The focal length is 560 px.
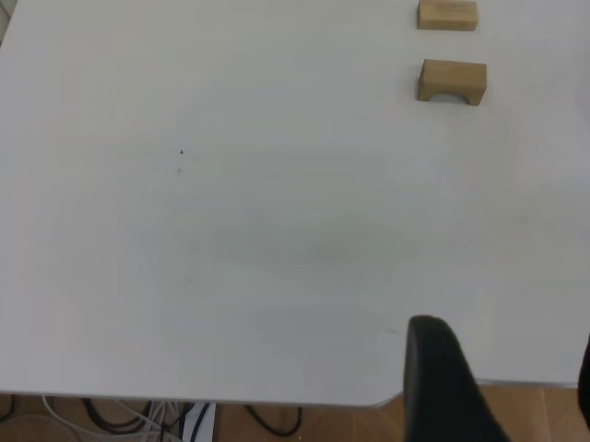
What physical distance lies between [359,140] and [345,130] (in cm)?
1.9

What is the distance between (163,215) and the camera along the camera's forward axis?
0.53 m

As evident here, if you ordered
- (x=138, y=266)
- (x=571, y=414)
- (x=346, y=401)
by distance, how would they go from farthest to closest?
(x=571, y=414), (x=138, y=266), (x=346, y=401)

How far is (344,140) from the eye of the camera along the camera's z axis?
55.4cm

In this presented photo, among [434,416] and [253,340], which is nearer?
[434,416]

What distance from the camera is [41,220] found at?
53.0 centimetres

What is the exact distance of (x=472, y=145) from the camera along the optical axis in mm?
546

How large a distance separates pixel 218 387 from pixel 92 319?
0.13 meters

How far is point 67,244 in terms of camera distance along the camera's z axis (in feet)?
1.70

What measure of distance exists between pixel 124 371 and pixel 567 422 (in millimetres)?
1319

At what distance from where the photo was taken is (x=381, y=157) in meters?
0.54

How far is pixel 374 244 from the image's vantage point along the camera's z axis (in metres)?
0.51

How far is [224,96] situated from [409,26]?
0.21 m

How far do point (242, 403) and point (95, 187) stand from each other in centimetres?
24.9

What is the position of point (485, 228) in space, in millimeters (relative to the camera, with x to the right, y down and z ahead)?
(165, 1, 509)

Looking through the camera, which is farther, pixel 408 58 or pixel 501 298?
pixel 408 58

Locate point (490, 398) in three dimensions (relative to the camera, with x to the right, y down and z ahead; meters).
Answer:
(0.488, 0.440, 1.466)

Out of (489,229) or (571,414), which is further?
(571,414)

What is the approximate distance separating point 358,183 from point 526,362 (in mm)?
211

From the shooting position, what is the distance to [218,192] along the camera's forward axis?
535 mm

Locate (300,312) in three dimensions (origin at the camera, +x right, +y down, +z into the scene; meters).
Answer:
(0.000, 0.073, 0.484)

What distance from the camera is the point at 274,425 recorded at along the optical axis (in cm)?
144.8

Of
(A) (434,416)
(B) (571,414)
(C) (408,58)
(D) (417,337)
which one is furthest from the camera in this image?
(B) (571,414)
